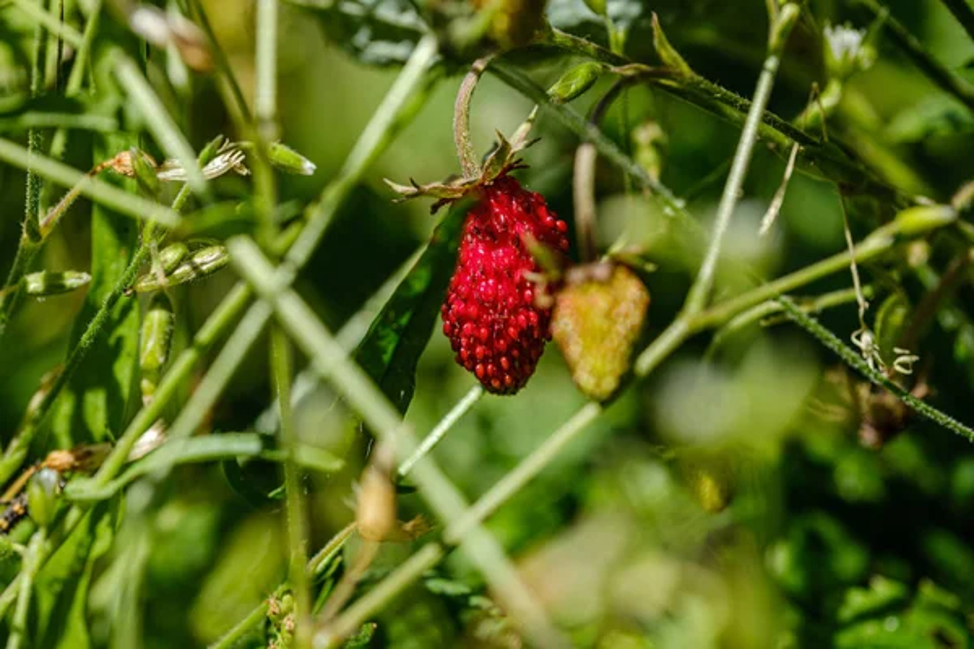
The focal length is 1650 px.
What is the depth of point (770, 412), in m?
0.193
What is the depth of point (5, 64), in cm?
16.9
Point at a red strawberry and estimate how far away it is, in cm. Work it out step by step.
Location: (500, 286)
Edge pixels: (491, 391), (512, 179)
Span in pixels = √((512 - 491)² + (391 - 179)²) = 213 px
Actual span ≈ 1.8 cm
Distance = focal length × actual span / span in pixels = 1650 × 1.8 / 213 = 13.9 cm
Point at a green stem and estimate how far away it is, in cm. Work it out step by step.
Location: (723, 107)
Edge pixels: (499, 62), (895, 192)
Span in pixels = √((895 - 499)² + (192 - 62)²) = 417 px
Actual span ≈ 3.5 cm
Distance = focal length × actual span / span in pixels = 1650 × 3.5 / 417 = 13.8 cm
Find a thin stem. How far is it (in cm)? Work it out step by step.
Location: (284, 273)
Edge pixels: (103, 484), (434, 39)
Span in pixels = √((434 - 103)² + (484 - 39)²) = 555 px
Actual span ≈ 3.7 cm
Distance = focal length × actual span / span in pixels = 1650 × 3.7 / 555 = 11.0 cm
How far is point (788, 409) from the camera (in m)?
0.192
